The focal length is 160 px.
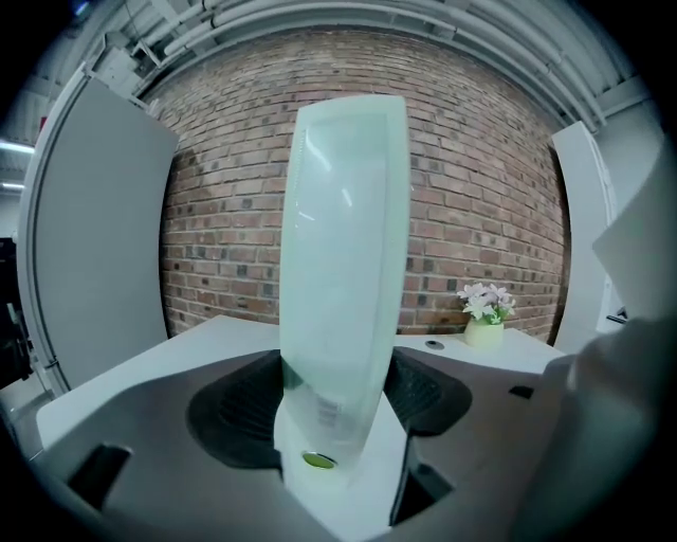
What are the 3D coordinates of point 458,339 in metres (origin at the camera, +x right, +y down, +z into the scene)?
(0.408, 0.227, 0.430)

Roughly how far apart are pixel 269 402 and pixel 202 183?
78.4 centimetres

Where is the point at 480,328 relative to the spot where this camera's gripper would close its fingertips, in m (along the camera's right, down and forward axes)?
(0.423, 0.118, 0.253)

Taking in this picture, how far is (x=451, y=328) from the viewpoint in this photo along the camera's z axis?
497mm

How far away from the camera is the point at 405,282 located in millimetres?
493

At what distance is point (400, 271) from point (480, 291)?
1.756 feet

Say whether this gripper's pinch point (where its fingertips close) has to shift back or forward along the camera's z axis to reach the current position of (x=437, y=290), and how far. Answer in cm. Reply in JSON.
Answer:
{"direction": "forward", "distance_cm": 38.0}

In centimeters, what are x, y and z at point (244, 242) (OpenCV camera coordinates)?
(-31.2, -9.7, 50.3)

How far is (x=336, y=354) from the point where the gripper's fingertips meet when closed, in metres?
0.05

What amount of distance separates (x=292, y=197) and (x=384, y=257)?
0.05m

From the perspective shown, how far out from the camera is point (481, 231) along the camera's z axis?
1.517 ft

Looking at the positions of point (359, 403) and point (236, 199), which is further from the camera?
point (236, 199)

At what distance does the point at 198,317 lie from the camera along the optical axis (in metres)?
0.54

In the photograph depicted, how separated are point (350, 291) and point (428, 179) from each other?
0.60 metres

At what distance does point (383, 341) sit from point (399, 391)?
35 mm

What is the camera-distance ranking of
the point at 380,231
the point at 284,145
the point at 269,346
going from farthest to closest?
the point at 284,145, the point at 269,346, the point at 380,231

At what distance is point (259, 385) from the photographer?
0.199 ft

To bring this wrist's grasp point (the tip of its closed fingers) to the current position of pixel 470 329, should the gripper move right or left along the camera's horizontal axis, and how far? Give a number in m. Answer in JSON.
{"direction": "right", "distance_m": 0.413}

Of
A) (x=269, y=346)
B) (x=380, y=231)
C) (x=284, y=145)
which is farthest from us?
(x=284, y=145)

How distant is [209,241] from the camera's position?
0.51 meters

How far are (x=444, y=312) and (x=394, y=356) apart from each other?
559 mm

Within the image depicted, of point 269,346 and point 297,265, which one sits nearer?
point 297,265

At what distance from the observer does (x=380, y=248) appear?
2.40 inches

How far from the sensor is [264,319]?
52.4cm

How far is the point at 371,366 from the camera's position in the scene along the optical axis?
6.6 centimetres

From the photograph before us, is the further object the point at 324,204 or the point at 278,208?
the point at 278,208

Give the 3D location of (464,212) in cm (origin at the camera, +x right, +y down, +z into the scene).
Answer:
(46.1, -21.1, 46.0)
